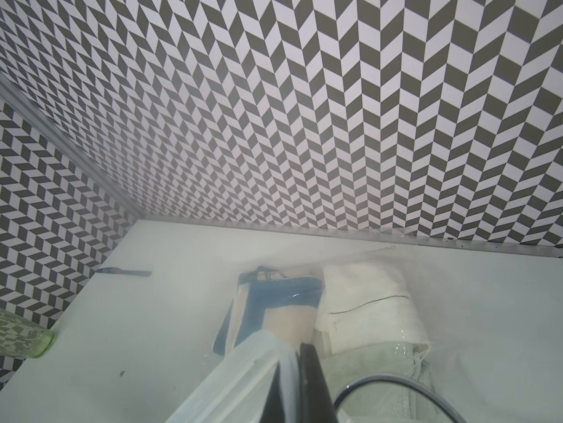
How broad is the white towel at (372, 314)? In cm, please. 13.1 cm
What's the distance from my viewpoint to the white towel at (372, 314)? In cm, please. 36.1 cm
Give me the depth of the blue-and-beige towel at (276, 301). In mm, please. 438 mm
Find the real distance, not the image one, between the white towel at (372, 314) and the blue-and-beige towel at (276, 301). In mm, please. 165 mm
